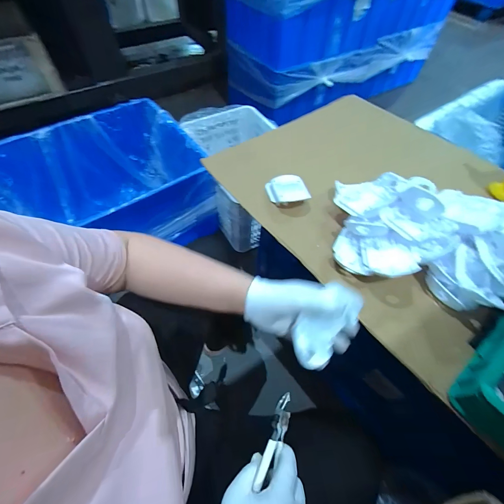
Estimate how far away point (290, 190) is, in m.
0.58
